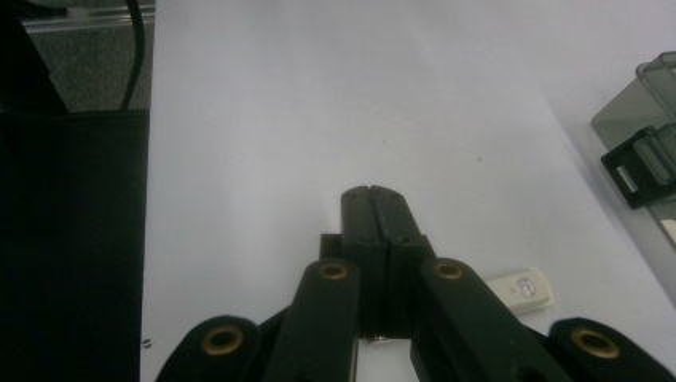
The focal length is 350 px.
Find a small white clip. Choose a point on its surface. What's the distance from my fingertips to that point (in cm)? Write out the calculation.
Where the fingertips would meet: at (364, 211), depth ≈ 11.2 cm
Small white clip: at (523, 290), depth ≈ 13.1 cm
Forward = object depth - fingertip depth = 13.1 - 11.2 = 1.9 cm
Right of the fingertips ≈ 6.2 cm
Down from the fingertips ≈ 3.1 cm
Distance = sqrt(forward^2 + right^2 + down^2) = sqrt(1.9^2 + 6.2^2 + 3.1^2) = 7.2 cm
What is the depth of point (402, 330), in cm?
7.8
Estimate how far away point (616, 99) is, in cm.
15.8
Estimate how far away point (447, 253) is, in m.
0.136
